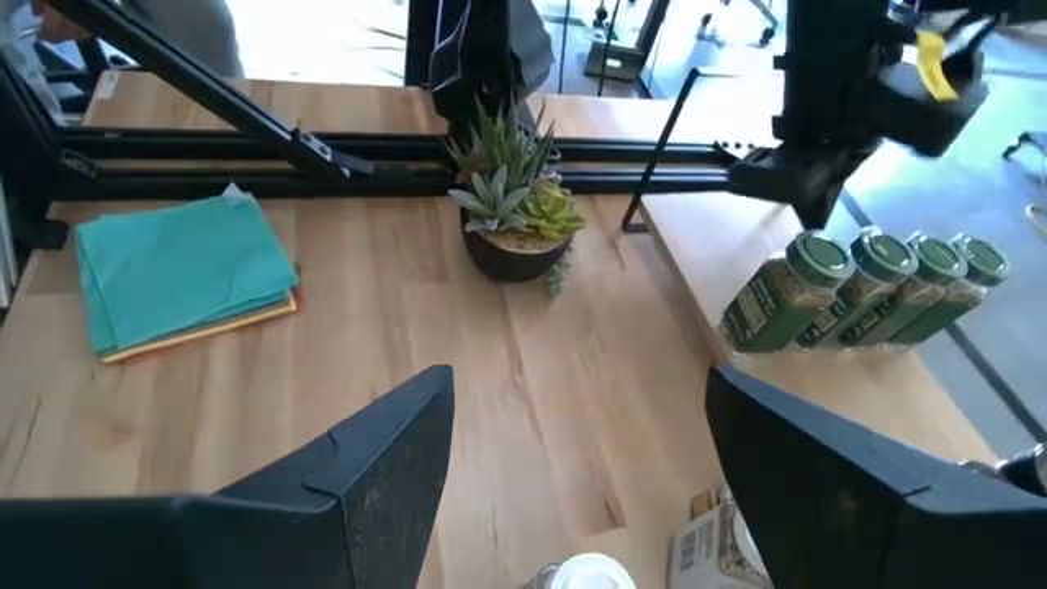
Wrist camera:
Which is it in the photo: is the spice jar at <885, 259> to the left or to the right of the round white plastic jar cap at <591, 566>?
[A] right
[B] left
A

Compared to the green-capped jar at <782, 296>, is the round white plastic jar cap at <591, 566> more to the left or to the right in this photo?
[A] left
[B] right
A

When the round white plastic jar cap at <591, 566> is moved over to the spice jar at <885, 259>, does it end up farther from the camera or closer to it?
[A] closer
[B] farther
B

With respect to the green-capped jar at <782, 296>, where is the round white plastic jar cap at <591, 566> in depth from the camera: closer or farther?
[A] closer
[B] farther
A

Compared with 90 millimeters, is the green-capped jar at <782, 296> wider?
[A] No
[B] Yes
A

